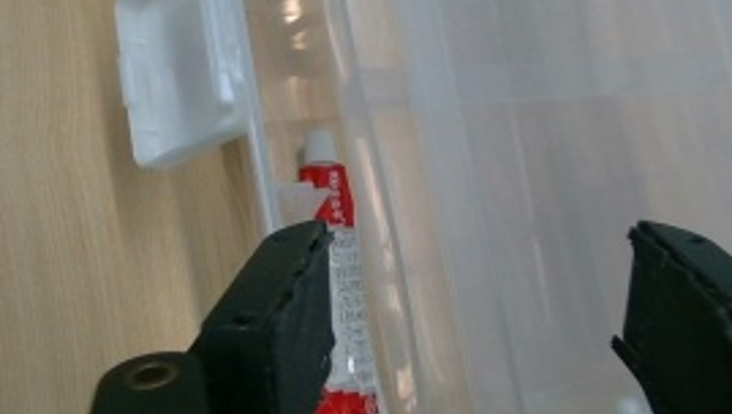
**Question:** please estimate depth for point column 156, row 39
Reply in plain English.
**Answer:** I'd estimate 22.5 centimeters.

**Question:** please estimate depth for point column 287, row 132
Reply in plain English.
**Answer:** About 29.2 centimeters from the camera.

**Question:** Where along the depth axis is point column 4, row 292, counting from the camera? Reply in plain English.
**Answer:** It's about 24.6 centimeters away.

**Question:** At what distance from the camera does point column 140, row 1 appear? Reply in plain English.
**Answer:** It's 23.0 centimeters away.

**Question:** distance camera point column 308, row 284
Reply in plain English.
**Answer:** 8.8 centimeters or so.

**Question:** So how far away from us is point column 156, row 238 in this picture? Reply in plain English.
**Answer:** 26.5 centimeters, roughly.

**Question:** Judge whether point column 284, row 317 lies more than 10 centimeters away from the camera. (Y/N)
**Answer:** N

